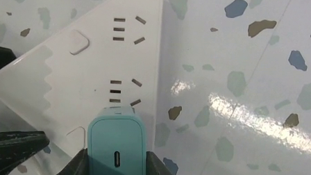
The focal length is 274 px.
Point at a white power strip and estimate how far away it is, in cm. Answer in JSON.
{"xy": [77, 72], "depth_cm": 18.6}
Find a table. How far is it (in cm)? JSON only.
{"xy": [254, 30], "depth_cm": 19.4}
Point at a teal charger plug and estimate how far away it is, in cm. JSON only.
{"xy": [115, 152], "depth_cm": 12.9}
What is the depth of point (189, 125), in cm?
21.0
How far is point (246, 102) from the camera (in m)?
0.199
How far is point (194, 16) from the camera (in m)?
0.203
